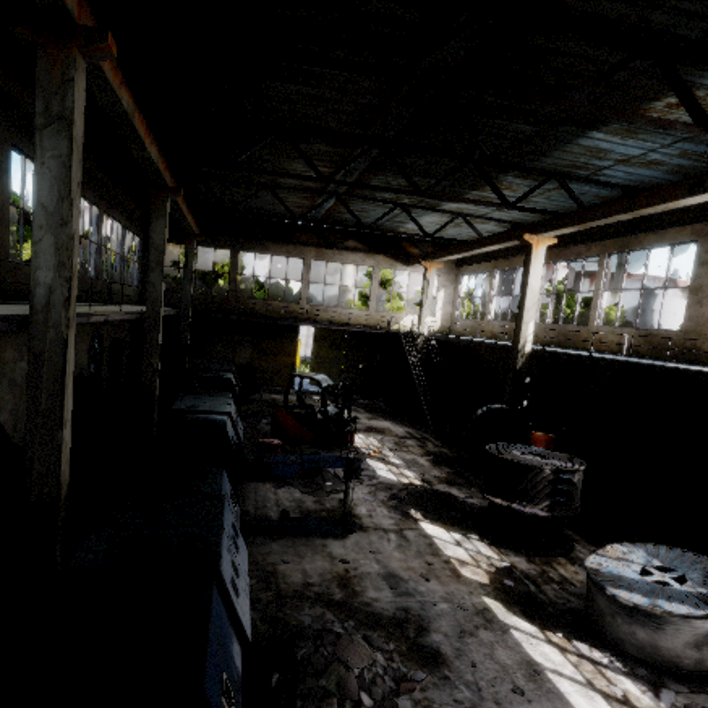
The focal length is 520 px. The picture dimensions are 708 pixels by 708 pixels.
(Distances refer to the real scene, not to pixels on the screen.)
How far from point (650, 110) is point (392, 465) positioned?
36.4 ft

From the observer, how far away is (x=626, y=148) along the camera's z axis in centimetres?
1443

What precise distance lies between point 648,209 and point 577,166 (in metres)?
3.42

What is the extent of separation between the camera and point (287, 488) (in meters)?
13.0

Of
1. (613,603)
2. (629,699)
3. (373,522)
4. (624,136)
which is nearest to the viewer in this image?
(629,699)

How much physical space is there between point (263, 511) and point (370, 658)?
218 inches

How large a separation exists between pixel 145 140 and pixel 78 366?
9440mm

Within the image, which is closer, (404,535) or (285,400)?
(404,535)

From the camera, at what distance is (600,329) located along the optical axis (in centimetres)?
1910

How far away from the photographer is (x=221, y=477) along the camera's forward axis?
793 cm

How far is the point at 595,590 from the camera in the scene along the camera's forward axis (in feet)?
26.2

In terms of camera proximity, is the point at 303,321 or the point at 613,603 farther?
the point at 303,321

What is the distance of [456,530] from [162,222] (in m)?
11.9

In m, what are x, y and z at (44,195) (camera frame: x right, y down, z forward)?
(-4.10, -2.10, 6.70)

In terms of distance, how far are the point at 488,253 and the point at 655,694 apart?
23.3 metres

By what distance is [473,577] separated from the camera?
939 cm

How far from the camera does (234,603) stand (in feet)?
16.4

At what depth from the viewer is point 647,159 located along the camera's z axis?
1509 cm

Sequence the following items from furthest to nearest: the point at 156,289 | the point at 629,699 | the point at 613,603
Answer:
the point at 156,289 → the point at 613,603 → the point at 629,699

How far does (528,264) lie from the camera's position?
18262 mm

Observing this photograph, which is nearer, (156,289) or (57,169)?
(57,169)

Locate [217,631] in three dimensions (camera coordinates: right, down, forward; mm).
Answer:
(-1198, 2427, 4366)

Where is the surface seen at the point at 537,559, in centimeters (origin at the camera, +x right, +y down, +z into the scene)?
(365, 415, 1051)
